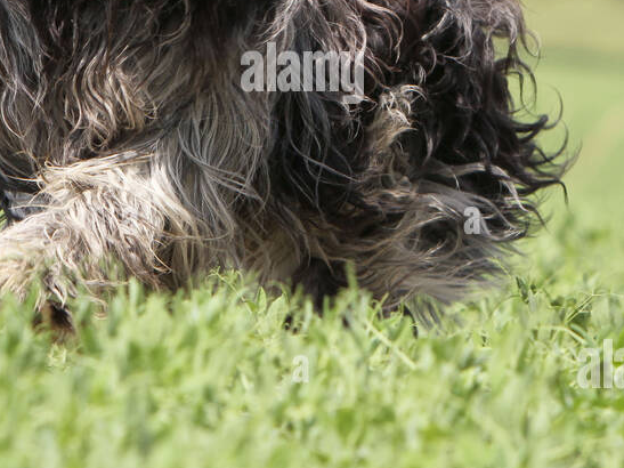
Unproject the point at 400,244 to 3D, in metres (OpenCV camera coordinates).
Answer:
(0.33, 0.04, 6.40)

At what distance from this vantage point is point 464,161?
667 centimetres

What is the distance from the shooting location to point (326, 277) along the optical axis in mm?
6421

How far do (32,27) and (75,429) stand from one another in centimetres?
213

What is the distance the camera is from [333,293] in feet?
21.1

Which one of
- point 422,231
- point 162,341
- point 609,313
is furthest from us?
point 422,231

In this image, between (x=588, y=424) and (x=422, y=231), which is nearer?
(x=588, y=424)

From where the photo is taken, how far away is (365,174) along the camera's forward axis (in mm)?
6125

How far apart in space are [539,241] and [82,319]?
4507 millimetres

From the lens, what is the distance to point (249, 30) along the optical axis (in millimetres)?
5586

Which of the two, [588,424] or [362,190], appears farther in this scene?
[362,190]

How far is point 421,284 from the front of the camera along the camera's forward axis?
642cm

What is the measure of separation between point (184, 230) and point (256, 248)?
0.43m

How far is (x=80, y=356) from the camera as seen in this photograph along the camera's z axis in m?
4.84

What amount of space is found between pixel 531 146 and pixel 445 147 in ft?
1.96

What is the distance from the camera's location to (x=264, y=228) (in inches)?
240

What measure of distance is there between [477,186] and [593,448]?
2.72m

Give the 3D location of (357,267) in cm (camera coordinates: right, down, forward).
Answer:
(17, 12, 638)

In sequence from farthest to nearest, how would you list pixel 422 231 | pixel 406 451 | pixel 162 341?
pixel 422 231, pixel 162 341, pixel 406 451

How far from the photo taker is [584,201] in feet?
51.3

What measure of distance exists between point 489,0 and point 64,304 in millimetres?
2207

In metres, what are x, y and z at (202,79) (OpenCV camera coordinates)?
(-0.36, -0.51, 5.69)

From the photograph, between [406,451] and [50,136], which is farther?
[50,136]
